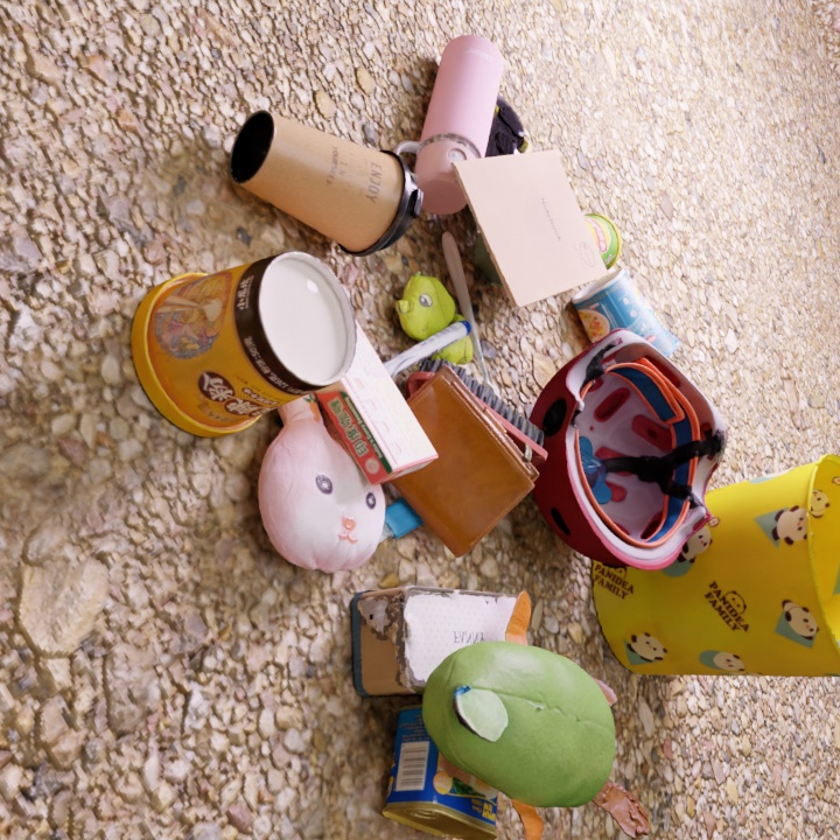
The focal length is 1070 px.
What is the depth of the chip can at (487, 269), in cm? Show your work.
Edges: (474, 258), (622, 237)
Real span parallel to the image plane ≈ 16.2 cm
Span in the image = √((622 - 474)² + (258 - 237)²) = 149 px
Depth = focal length × real span / span in the image = 1070 × 16.2 / 149 = 116.3 cm
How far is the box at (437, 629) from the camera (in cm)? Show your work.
Edges: (349, 625), (531, 617)
Real span parallel to the image plane ≈ 15.1 cm
Span in the image = √((531 - 349)² + (625 - 617)²) = 182 px
Depth = focal length × real span / span in the image = 1070 × 15.1 / 182 = 88.8 cm
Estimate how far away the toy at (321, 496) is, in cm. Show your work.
Edges: (304, 398), (304, 569)
Real span parallel to the image plane ≈ 13.0 cm
Span in the image = 569 - 398 = 171 px
Depth = focal length × real span / span in the image = 1070 × 13.0 / 171 = 81.3 cm
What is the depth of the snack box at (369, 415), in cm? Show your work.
Edges: (356, 329), (436, 458)
Real span parallel to the image plane ≈ 11.9 cm
Span in the image = √((436 - 356)² + (458 - 329)²) = 152 px
Depth = focal length × real span / span in the image = 1070 × 11.9 / 152 = 83.8 cm
